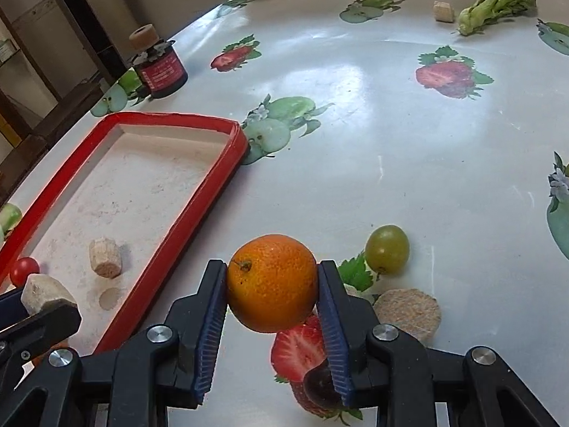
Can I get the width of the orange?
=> 1.2 inches
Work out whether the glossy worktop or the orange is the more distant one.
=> the glossy worktop
